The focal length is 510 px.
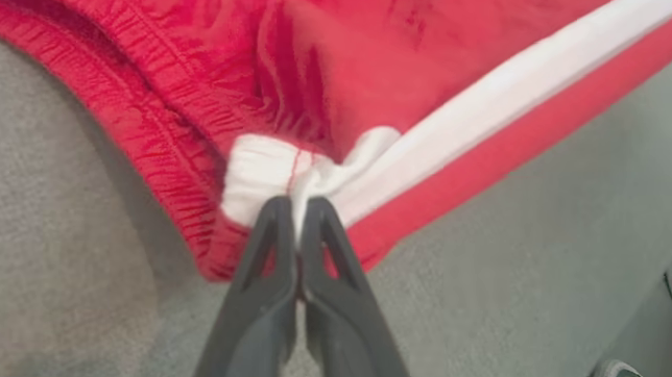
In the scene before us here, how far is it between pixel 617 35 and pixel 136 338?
0.641ft

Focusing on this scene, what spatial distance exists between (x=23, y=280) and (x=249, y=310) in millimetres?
126

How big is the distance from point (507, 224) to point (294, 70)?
17.8cm

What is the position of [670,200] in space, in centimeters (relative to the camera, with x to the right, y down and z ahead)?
(26.4, 0.9, 41.1)

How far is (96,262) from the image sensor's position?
17.6cm

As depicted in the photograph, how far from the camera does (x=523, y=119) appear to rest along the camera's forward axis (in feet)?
0.482

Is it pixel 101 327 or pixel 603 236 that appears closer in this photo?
pixel 101 327

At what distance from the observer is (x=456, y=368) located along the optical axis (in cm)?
25.1

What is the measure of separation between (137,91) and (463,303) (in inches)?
7.45

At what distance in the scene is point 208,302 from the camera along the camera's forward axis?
0.195 metres

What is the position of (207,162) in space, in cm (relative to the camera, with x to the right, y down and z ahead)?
(-4.6, -0.9, 17.8)

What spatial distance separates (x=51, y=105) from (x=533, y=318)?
0.866 feet

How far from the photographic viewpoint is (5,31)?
179 millimetres

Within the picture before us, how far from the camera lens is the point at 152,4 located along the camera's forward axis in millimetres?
191

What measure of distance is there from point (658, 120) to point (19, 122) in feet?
1.577

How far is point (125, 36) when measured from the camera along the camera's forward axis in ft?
0.583

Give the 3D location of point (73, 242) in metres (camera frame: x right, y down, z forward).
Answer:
(-0.093, 0.019, 0.174)

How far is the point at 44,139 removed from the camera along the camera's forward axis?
0.179 metres

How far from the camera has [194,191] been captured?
172 mm
